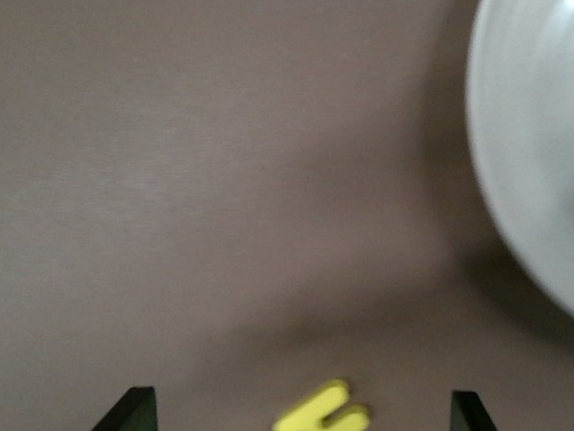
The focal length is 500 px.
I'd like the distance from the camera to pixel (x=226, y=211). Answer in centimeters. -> 20.6 centimeters
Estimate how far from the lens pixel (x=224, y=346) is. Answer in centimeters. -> 21.4 centimeters
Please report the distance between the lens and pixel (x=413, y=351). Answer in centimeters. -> 20.5 centimeters
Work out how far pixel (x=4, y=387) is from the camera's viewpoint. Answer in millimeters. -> 227 millimeters
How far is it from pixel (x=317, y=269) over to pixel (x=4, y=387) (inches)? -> 5.7 inches
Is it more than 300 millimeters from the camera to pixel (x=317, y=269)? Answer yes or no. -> No
